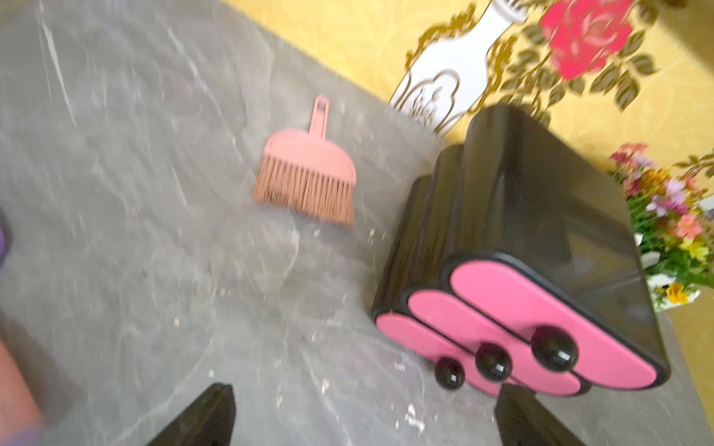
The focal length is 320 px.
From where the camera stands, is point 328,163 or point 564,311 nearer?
point 564,311

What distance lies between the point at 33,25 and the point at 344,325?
44.3 centimetres

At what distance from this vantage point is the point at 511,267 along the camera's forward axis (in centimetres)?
21.0

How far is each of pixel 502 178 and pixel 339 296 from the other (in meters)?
0.195

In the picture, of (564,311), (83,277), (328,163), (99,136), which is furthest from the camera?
(328,163)

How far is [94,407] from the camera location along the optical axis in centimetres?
22.3

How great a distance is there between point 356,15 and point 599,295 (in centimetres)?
46.1

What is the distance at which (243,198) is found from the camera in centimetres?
34.7

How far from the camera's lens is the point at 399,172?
478mm

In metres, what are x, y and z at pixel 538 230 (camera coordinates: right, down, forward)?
(0.135, 0.006, 0.234)

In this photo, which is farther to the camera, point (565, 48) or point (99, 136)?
point (565, 48)

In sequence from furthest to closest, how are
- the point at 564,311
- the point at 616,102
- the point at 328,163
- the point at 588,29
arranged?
the point at 616,102 > the point at 588,29 > the point at 328,163 > the point at 564,311

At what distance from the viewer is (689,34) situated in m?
0.420

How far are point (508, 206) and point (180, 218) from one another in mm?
295

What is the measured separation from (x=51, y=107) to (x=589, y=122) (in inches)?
28.79

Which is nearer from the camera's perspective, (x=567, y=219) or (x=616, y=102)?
(x=567, y=219)

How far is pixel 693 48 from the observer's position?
0.431 m

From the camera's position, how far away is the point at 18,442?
18.1 centimetres

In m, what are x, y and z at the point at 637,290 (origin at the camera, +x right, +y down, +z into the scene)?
(0.231, 0.053, 0.257)

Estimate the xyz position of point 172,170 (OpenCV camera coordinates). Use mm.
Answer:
(-190, -51, 329)

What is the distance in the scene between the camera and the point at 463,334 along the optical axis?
0.935ft

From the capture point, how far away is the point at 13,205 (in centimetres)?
25.7

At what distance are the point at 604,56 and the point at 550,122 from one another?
0.113 m
